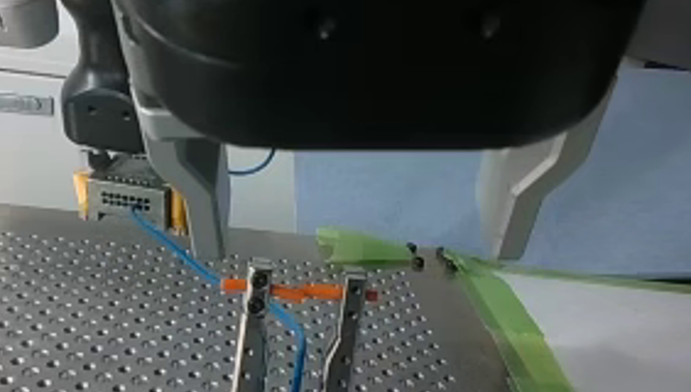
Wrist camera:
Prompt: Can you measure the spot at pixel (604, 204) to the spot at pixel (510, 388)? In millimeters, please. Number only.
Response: 411

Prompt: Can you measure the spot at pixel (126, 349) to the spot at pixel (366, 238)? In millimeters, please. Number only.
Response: 271

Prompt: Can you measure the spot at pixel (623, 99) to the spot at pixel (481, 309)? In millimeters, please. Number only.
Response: 590

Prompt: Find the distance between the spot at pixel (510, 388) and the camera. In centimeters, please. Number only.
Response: 47.9

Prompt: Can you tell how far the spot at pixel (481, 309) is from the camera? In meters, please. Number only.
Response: 0.587

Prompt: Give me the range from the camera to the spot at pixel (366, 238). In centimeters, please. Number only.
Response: 66.4

